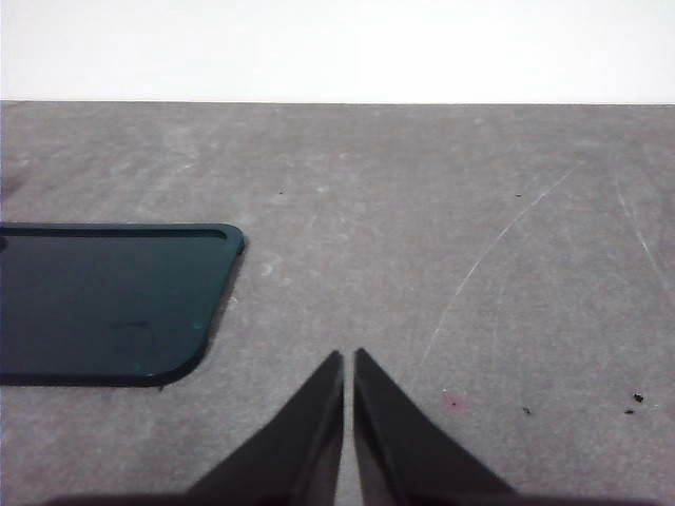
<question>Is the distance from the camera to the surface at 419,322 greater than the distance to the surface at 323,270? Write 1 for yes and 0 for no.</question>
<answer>0</answer>
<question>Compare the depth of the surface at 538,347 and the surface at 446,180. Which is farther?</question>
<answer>surface at 446,180</answer>
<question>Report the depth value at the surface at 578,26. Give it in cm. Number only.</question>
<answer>61.5</answer>
